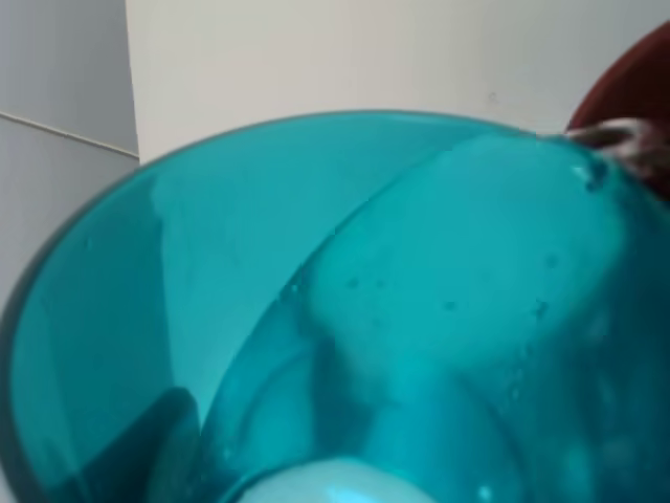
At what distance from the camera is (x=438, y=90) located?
270 mm

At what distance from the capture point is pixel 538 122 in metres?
0.239

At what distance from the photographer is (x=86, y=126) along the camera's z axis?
21.91 inches

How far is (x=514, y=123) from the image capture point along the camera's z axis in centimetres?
24.6

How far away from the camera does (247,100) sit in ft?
1.181

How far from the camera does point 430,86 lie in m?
0.273
